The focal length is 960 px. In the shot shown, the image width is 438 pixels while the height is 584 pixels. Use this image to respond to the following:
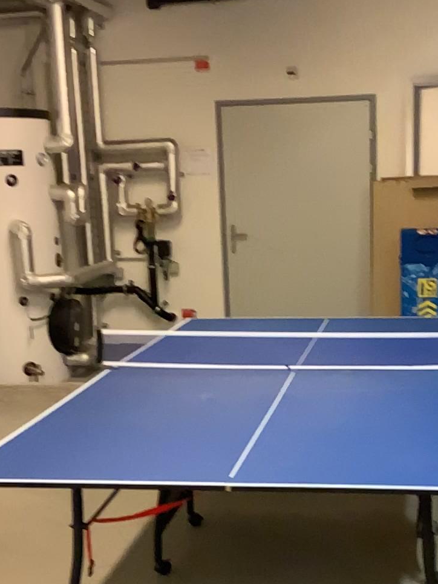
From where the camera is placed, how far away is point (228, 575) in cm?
363

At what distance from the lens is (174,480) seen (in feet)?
7.80

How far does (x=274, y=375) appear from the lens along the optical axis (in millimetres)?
3493

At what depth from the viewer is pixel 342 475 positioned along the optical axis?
7.70 ft

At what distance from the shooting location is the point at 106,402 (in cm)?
324

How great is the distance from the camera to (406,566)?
12.0 feet

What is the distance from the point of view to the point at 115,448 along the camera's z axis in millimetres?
2701

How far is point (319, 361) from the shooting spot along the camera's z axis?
12.0 feet
